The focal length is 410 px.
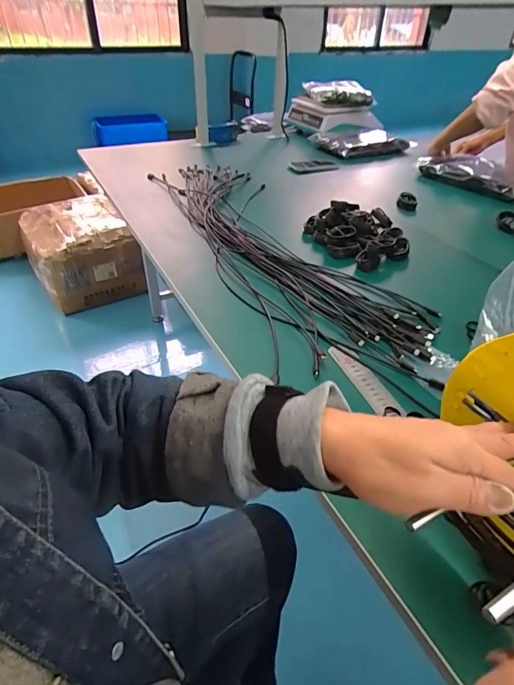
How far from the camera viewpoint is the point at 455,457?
0.223 meters

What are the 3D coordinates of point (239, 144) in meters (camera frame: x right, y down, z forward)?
(-0.073, -0.832, 1.724)

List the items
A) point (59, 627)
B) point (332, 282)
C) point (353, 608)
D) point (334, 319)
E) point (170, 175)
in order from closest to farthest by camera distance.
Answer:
point (59, 627) < point (334, 319) < point (332, 282) < point (353, 608) < point (170, 175)

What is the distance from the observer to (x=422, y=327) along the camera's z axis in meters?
0.664

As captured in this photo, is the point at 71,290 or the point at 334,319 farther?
the point at 71,290

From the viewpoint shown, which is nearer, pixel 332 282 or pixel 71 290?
pixel 332 282

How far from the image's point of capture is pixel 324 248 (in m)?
0.887

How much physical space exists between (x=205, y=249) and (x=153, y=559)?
0.630 meters

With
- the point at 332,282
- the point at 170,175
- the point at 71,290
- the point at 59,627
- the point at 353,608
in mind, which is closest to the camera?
the point at 59,627

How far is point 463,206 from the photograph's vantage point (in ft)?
4.071

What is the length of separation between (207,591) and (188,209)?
0.879 meters

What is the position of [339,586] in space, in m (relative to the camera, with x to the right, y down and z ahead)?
(0.217, 0.640, 1.075)

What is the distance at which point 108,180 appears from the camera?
124.8 cm

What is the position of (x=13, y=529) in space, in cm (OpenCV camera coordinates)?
(-11.0, 8.5, 18.6)

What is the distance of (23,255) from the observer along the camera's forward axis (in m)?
2.524

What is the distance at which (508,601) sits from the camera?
20.6 centimetres

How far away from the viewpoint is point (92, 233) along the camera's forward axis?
6.582 feet

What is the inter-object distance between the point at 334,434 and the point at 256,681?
0.600 meters

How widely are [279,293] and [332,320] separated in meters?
0.121

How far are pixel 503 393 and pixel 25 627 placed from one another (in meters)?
0.313

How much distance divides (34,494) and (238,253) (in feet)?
2.353

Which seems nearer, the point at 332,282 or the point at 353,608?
the point at 332,282

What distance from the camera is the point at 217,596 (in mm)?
504
